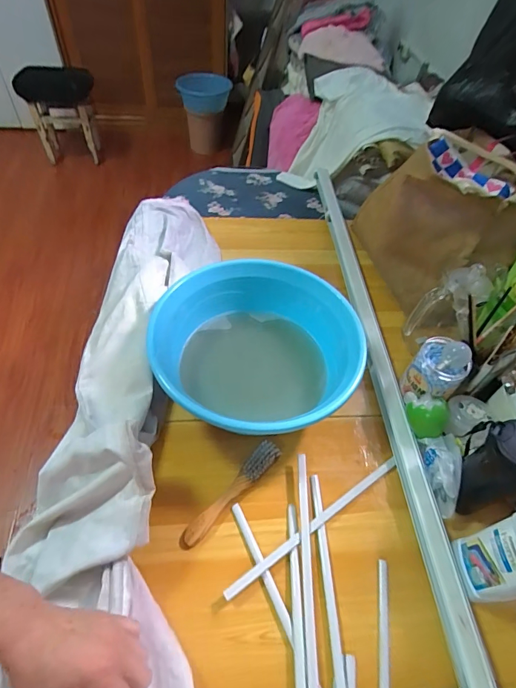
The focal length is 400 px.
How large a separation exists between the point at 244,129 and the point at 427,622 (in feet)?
6.155

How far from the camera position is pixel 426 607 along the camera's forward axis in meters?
0.551

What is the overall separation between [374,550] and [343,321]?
369 millimetres

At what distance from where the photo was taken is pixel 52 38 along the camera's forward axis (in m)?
1.613

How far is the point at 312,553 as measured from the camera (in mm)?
578

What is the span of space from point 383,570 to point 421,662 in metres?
0.106

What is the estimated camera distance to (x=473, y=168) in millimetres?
831

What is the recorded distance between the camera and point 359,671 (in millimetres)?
505

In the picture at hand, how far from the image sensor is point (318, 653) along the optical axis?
50.8 centimetres

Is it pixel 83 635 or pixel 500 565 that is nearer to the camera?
pixel 83 635

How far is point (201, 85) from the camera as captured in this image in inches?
74.23

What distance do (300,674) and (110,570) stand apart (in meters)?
0.264

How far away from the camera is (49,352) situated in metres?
1.648

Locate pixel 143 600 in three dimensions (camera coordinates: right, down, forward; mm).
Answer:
(-143, 320, 503)

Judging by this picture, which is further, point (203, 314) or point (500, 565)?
point (203, 314)

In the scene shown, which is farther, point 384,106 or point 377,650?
point 384,106

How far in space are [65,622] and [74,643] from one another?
0.067 feet

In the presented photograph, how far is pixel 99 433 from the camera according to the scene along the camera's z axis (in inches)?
21.14

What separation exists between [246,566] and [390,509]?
0.782ft

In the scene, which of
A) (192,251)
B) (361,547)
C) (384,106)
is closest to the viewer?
(361,547)

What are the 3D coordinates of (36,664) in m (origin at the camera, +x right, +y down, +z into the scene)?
(-0.189, 0.274, 0.345)

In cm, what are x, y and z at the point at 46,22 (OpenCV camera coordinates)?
(-80.7, -122.5, 153.8)

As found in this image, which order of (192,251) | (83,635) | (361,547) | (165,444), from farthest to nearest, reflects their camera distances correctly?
(192,251), (165,444), (361,547), (83,635)
